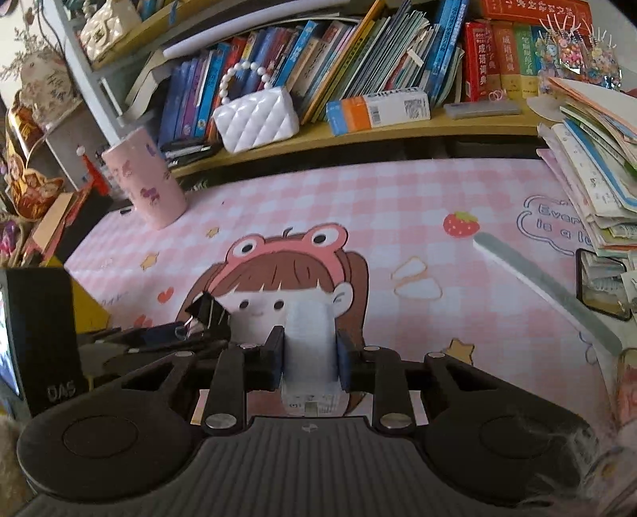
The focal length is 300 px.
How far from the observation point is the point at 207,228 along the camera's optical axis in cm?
41.5

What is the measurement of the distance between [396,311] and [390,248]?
0.075m

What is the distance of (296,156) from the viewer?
47.0cm

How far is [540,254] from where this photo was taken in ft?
0.719

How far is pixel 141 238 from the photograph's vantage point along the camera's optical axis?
0.474 meters

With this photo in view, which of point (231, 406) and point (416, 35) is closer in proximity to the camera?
point (231, 406)

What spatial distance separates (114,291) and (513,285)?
507 millimetres

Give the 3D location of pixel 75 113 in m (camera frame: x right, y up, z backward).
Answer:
(-0.716, 0.465, -0.607)

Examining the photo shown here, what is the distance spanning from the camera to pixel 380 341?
0.220 meters

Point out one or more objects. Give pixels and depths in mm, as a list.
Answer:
- nail file (546, 286): 191 mm
- white charger block (309, 346): 120 mm

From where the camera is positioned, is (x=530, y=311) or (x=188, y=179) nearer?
(x=530, y=311)

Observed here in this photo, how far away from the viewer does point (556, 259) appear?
0.208m

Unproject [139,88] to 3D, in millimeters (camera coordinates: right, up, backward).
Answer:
(-328, 341, -433)

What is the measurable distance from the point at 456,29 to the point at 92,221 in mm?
903

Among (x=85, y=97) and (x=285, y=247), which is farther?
(x=85, y=97)

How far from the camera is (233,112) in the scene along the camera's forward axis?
0.425 metres

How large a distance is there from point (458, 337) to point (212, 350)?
0.176 m

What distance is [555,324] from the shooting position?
0.172m
